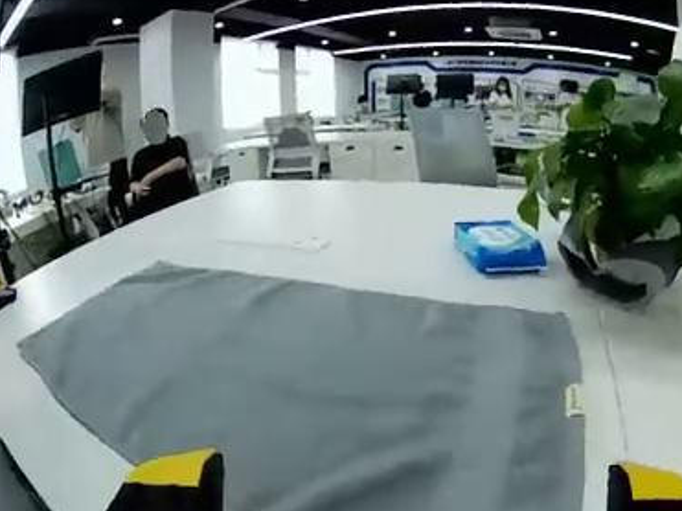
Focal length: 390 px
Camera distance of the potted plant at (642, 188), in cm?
Depth: 30.1 cm.
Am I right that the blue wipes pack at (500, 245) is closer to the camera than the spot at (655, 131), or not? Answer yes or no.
No.
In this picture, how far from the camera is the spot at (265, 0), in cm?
Around 408.8 cm.
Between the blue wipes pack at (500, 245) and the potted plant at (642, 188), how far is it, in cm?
approx 25.2 cm
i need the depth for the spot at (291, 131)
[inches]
119.9 in, roughly.
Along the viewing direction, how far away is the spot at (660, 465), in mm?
I'd say 181 mm.
